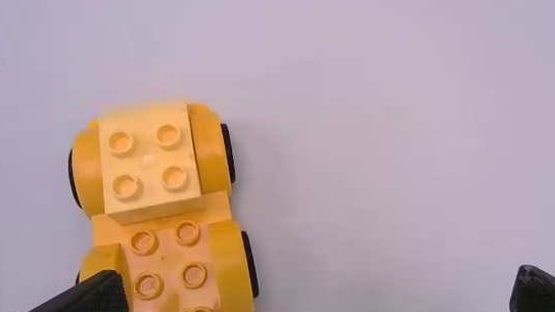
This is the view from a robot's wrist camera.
[request] Lateral shift needed to align the end effector with the paler block located at (150, 163) (meters)?
[reply] left: 0.06 meters
[request] What is the depth gap between the gripper fingertips and the paler block located at (150, 163), along the approach direction only (meters)?
[reply] 0.05 meters
